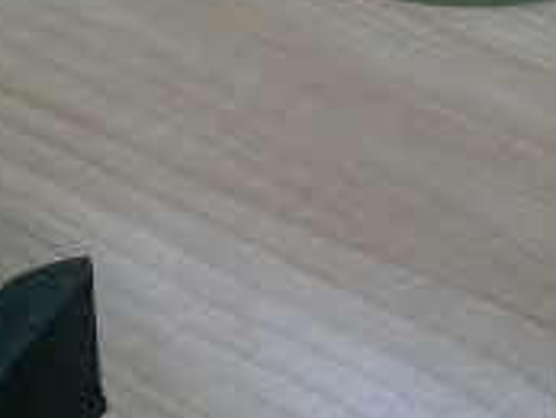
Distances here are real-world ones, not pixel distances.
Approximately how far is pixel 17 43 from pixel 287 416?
16.8 centimetres

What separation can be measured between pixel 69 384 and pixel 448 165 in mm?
134

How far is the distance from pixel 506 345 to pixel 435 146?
2.43 inches

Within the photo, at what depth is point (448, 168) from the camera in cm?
19.3

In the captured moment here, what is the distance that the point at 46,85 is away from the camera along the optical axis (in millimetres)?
235

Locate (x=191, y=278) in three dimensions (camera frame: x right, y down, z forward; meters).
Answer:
(-0.023, 0.018, 0.183)

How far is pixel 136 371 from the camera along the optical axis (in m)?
0.170

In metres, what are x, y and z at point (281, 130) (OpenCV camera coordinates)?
(0.001, -0.023, 0.209)

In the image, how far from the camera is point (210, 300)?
179mm

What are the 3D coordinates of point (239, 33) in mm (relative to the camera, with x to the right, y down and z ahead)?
(-13, -57, 236)

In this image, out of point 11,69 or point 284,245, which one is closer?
point 284,245

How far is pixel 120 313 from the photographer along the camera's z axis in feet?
0.592

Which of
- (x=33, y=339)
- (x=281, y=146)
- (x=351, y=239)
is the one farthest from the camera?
(x=281, y=146)

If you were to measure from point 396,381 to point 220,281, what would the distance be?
0.172ft

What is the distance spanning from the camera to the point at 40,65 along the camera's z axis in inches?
9.47

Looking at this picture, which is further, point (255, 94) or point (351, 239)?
point (255, 94)

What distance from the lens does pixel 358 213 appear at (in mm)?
188

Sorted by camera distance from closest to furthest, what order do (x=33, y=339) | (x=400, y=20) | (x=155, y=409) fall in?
(x=33, y=339) < (x=155, y=409) < (x=400, y=20)

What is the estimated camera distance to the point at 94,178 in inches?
8.20

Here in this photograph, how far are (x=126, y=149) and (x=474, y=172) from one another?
4.00 inches

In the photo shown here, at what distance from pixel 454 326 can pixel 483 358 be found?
0.034 feet

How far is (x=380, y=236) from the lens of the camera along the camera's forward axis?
0.183 metres
